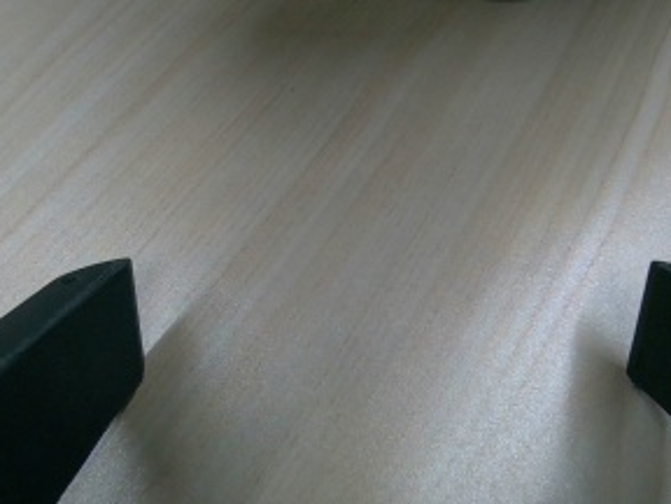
Q: the depth at the surface at [387, 362]?
A) 46.8 centimeters B) 9.9 centimeters C) 21.5 centimeters D) 4.6 centimeters
A: B
Q: Which of these two is further from the camera: the surface at [82, 162], the surface at [178, 12]?
A) the surface at [178, 12] B) the surface at [82, 162]
A: A
Q: What's the spatial distance between the surface at [82, 162] and the surface at [178, 12]?
A) 5.4 centimeters B) 3.3 centimeters C) 1.3 centimeters D) 2.0 centimeters
A: A
Q: Depth check: which is nearer the camera, the surface at [122, 376] or the surface at [73, 143]?
A) the surface at [73, 143] B) the surface at [122, 376]
A: B
Q: If you stretched a string from the surface at [122, 376] straight to the surface at [422, 453], how long would it be?
A) 5.3 centimeters B) 7.5 centimeters C) 10.6 centimeters
A: A
Q: So how far away from us is the surface at [506, 159] in this picture?
A) 12.0 centimeters B) 21.0 centimeters
A: A
Q: Depth reading at the surface at [422, 453]?
A) 6.5 centimeters B) 9.2 centimeters
A: B
